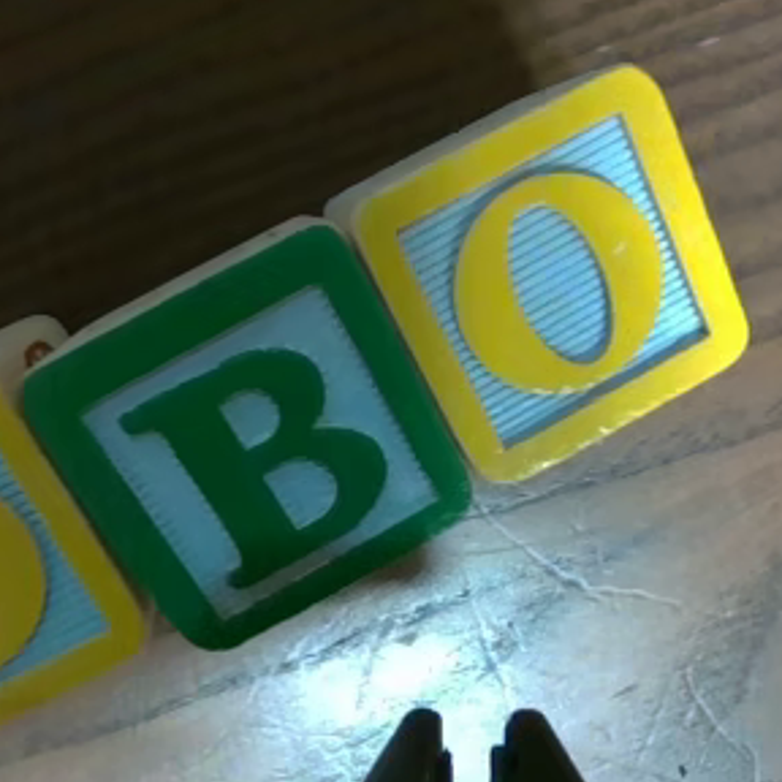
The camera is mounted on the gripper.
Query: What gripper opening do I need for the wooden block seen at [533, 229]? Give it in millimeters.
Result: roughly 30 mm
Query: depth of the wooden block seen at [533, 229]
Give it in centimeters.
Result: Maybe 7.8 cm.
